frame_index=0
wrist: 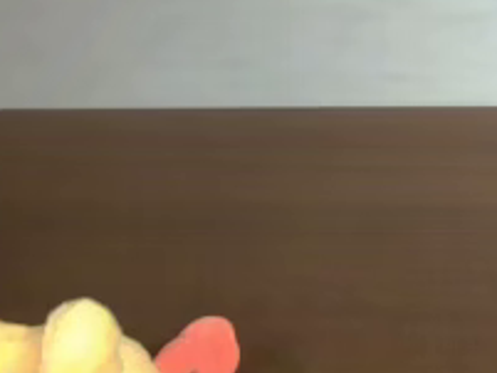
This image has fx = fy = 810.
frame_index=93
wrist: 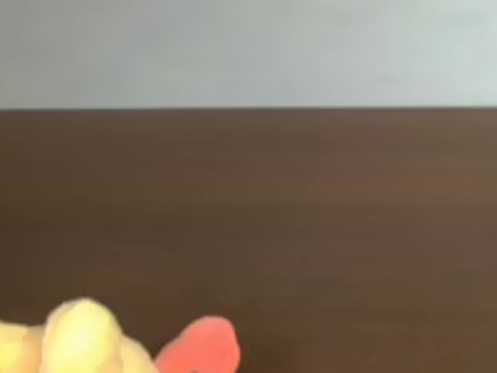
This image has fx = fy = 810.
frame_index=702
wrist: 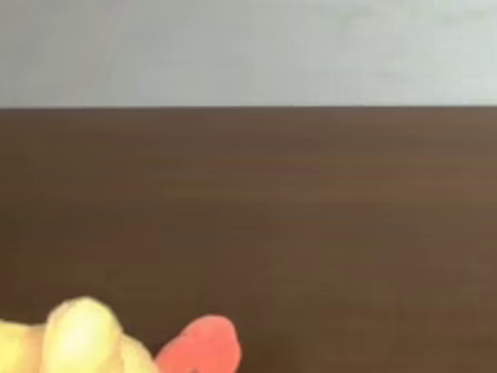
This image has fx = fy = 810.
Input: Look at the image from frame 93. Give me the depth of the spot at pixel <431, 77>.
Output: Roughly 60.8cm.
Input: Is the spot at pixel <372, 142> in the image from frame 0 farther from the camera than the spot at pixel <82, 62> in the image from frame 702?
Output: No.
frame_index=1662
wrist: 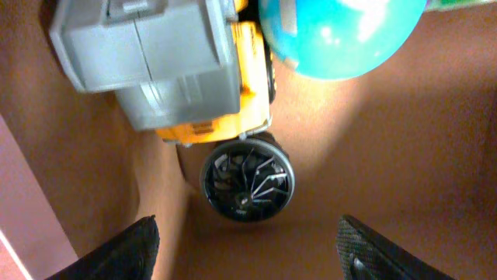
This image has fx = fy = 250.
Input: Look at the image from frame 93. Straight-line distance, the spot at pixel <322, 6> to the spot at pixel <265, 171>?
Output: Roughly 14.1cm.
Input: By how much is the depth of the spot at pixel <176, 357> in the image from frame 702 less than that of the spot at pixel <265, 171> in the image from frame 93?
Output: 21.2cm.
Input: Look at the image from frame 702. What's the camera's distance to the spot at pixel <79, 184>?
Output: Roughly 55.7cm.
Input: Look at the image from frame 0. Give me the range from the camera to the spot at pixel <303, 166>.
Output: Roughly 54.8cm.
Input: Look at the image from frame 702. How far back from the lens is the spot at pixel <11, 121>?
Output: Roughly 66.9cm.
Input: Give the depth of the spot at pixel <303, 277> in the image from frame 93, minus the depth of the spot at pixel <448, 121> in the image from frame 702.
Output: -15.2cm.
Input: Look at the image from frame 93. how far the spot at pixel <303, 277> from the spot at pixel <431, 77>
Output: Roughly 24.6cm.
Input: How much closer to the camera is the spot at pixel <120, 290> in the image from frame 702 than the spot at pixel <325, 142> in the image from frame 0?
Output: 14.1cm.
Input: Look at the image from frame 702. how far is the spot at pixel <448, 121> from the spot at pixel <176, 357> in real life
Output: Roughly 32.8cm.
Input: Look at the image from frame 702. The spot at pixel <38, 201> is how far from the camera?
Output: Roughly 54.2cm.
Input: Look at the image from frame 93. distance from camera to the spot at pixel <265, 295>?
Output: Roughly 42.2cm.
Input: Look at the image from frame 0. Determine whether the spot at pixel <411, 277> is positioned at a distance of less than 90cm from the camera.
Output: Yes.
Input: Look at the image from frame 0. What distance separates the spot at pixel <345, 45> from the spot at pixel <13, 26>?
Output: Roughly 26.2cm.
